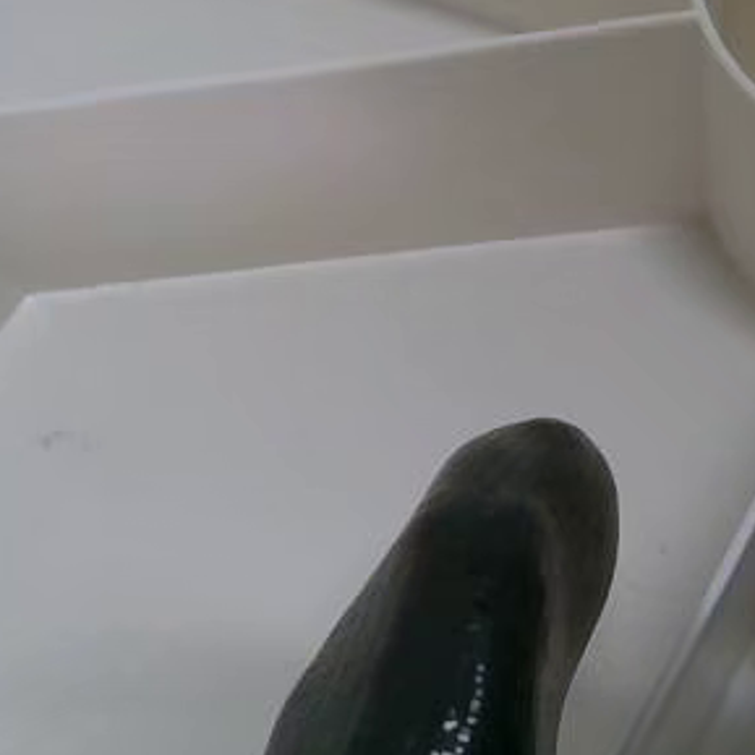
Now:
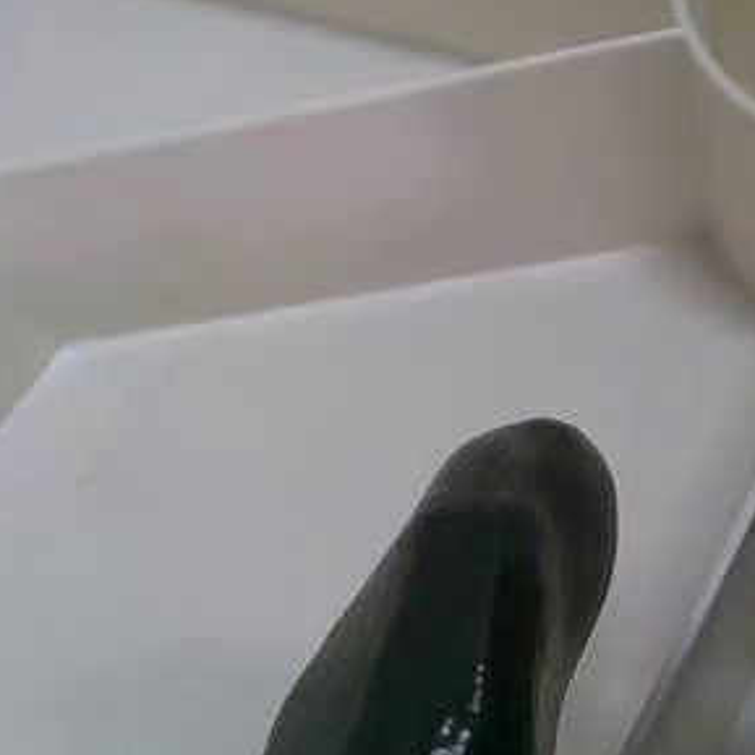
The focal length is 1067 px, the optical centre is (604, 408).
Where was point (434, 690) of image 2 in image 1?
on the gripper
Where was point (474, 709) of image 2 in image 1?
on the gripper
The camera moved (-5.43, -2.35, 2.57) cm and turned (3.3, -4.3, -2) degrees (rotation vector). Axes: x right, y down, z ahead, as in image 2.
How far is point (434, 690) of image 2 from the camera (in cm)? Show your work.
Match in image 1: it moves with the camera, so can't triangulate
Depth ~ 6.1 cm
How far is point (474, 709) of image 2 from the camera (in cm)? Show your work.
Match in image 1: it moves with the camera, so can't triangulate
Depth ~ 6.1 cm
